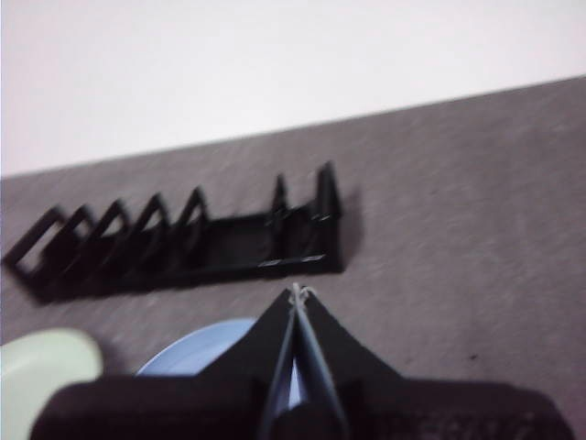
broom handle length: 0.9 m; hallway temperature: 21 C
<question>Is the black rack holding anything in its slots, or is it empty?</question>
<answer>The black rack looks empty.</answer>
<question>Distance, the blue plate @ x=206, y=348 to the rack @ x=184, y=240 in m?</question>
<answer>0.187 meters.</answer>
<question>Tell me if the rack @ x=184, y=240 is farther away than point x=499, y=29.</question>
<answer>No.</answer>
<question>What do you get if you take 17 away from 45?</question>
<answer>Taking 17 away from 45 leaves 28.</answer>
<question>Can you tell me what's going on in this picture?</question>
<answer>A gripper points down toward a grey speckled surface that holds a black slotted rack and two round, plate-like items, one pale green and one light blue.</answer>
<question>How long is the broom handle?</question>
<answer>The broom handle is 0.9 m long.</answer>
